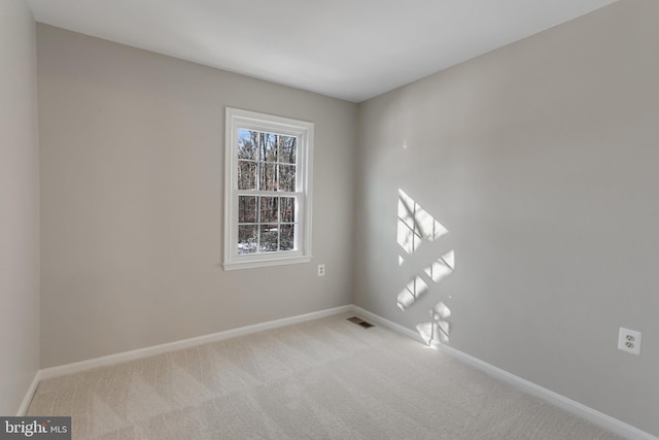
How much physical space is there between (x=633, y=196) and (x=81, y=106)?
3.61 meters

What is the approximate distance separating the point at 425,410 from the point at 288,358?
3.73 feet

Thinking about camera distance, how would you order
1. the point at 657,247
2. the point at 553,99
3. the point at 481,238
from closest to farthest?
the point at 657,247 → the point at 553,99 → the point at 481,238

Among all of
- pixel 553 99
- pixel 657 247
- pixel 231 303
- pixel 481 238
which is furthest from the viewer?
pixel 231 303

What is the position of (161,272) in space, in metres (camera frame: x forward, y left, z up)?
(2.66, 1.41, -0.44)

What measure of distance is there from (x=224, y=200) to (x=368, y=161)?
1.64 m

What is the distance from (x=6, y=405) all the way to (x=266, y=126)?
2650 millimetres

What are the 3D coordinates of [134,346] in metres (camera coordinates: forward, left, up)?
(2.57, 1.57, -1.02)

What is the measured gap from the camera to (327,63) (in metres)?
2.74

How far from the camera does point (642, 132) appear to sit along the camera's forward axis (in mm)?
1755

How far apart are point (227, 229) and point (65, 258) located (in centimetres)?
117

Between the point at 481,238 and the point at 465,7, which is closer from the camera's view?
the point at 465,7

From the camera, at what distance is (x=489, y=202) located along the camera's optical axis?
8.06 feet

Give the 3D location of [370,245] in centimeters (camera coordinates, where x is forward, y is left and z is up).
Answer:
(364, -47, -29)

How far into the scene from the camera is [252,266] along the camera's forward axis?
3.13 metres

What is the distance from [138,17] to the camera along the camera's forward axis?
2105 mm

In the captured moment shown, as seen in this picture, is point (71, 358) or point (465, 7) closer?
point (465, 7)

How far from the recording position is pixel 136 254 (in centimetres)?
255

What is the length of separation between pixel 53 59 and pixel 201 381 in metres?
2.49

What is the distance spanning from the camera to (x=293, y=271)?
11.2 ft

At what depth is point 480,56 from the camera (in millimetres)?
2506

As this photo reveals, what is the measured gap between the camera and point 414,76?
2.97 m
